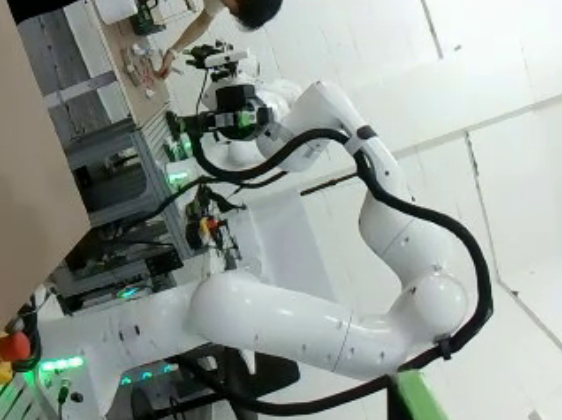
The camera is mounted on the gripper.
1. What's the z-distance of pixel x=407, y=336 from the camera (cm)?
I'd estimate 98.8 centimeters.
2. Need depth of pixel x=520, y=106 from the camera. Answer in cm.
425.5 centimeters, roughly.
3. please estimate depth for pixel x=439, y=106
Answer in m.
4.318 meters.
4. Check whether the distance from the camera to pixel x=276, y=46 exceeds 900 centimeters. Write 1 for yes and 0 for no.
0
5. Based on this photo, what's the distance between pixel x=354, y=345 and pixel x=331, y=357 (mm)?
Approximately 40 millimeters.
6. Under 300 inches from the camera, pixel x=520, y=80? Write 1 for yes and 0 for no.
1
